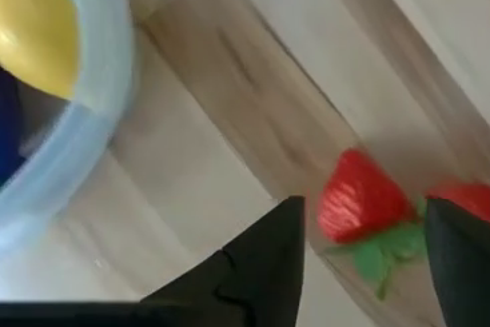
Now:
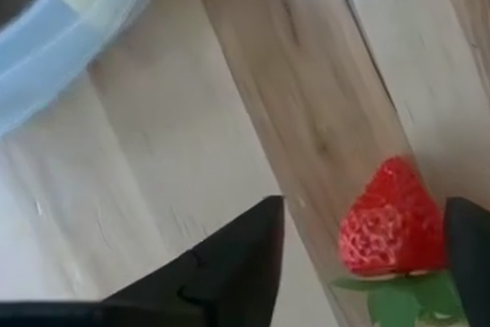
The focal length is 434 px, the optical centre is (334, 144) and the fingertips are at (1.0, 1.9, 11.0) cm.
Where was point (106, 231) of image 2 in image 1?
[150, 265]
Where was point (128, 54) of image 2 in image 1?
[133, 128]
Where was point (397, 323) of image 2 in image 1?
[375, 267]
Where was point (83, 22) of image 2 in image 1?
[98, 115]
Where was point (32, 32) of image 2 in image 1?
[65, 133]
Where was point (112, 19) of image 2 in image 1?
[116, 108]
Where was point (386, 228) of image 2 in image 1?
[348, 199]
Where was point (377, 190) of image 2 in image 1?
[339, 175]
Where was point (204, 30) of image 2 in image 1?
[183, 94]
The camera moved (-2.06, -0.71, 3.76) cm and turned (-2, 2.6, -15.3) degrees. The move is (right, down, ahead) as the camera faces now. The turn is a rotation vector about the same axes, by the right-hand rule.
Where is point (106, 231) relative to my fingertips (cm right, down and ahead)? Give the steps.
Match in image 1: (150, 265)
Lens distortion: small
Corrected for the turn = (150, 265) rotated by (2, -2.6, 15.3) degrees = (104, 195)
Disparity in y = 195 − 231 = -36 px
Pixels from centre = 195 − 144 = 51 px
Depth = (focal length × move down − pixels from centre × move ahead) / disparity = (434 × (-0.71) − 51 × 3.76) / (-36) = (-308.14 − 191.76) / (-36) = -499.9 / (-36) = 13.9 cm
Right of the camera = (x − centre x) × depth / focal length = (106 − 334) × 13.9 / 434 = -7.3 cm
Down from the camera = (y − centre y) × depth / focal length = (231 − 144) × 13.9 / 434 = 2.8 cm
From the fingertips = (right, down, depth) − fingertips = (-7.3, 2.8, 13.9) − (1.0, 1.9, 11.0) = (-8.3, 0.9, 2.9) cm
Would closing now pinch that exact spot? no
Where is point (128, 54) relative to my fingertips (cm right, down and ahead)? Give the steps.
Match in image 1: (133, 128)
Lens distortion: small
Corrected for the turn = (133, 128) rotated by (2, -2.6, 15.3) degrees = (122, 56)
Disparity in x = 122 − 128 = -6 px, too small to triangulate
Depth ≈ 13.6 cm
Right of the camera = (x − centre x) × depth / focal length = (128 − 334) × 13.6 / 434 = -6.5 cm
Down from the camera = (y − centre y) × depth / focal length = (54 − 144) × 13.6 / 434 = -2.8 cm
From the fingertips = (right, down, depth) − fingertips = (-6.5, -2.8, 13.6) − (1.0, 1.9, 11.0) = (-7.5, -4.7, 2.6) cm
Would closing now pinch that exact spot? no
